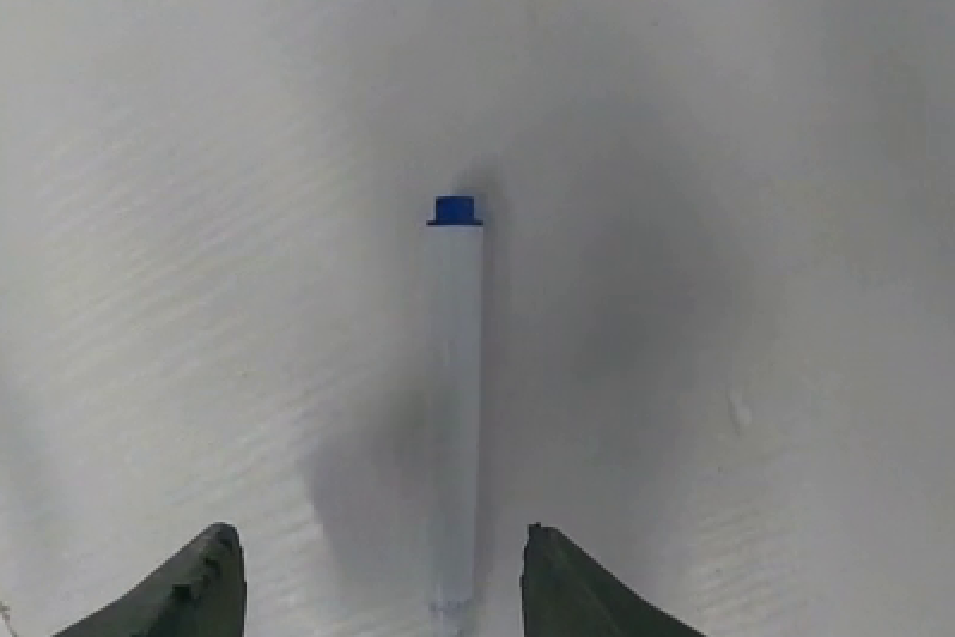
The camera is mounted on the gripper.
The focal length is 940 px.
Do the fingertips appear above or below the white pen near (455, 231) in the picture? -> In the picture, the fingertips are below the white pen near (455, 231).
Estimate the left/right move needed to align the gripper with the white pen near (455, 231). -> The left/right displacement of the white pen relative to the tool tip is 1.2 centimetres to the right.
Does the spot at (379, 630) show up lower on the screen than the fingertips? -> Yes.
